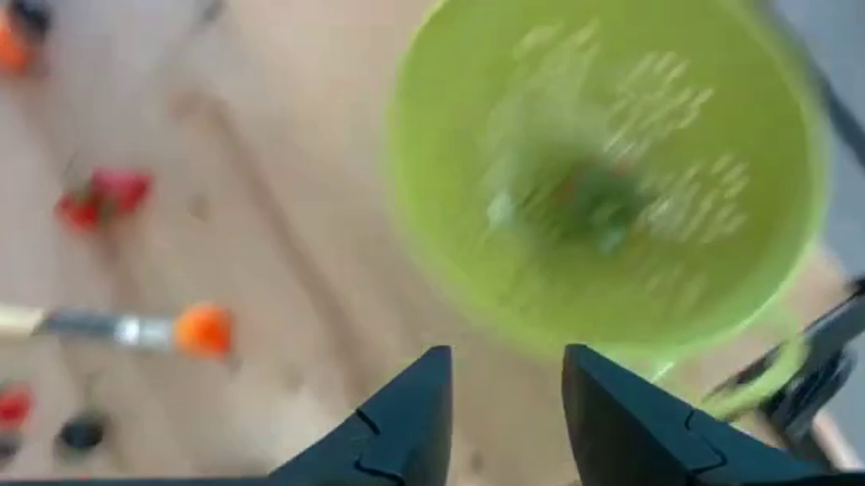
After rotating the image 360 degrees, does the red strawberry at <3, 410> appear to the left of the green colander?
yes

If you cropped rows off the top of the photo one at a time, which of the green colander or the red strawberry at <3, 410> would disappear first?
the green colander

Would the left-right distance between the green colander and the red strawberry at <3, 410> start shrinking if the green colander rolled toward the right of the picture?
no

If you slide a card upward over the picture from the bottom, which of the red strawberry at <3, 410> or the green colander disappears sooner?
the red strawberry

